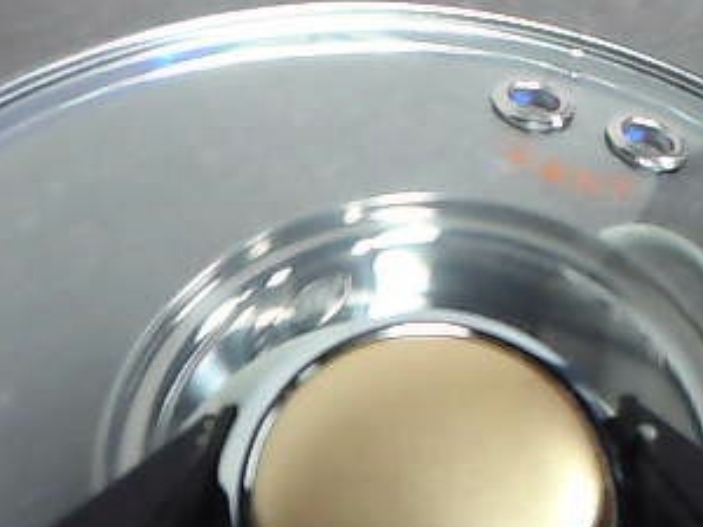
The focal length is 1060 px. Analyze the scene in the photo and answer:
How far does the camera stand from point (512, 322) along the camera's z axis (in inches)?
7.74

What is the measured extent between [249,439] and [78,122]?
0.394ft

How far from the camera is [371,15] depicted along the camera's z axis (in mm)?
223

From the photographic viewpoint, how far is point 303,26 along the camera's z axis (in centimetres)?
22.3

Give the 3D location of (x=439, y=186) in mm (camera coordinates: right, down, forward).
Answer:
(17, -15, 206)

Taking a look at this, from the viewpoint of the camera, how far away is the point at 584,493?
10.5cm

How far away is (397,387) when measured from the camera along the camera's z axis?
0.367 feet

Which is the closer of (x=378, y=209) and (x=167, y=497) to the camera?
(x=167, y=497)

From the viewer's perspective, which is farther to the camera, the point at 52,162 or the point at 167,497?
the point at 52,162

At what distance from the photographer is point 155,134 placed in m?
0.212

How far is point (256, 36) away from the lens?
0.730 ft

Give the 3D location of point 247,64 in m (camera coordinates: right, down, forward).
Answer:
(-0.021, -0.041, 0.220)

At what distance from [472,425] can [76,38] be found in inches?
28.34

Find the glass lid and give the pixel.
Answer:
[10, 268]

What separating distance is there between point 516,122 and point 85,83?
8.7cm

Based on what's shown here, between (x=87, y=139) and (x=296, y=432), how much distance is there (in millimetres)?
119

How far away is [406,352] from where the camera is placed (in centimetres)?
11.4

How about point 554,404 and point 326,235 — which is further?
point 326,235
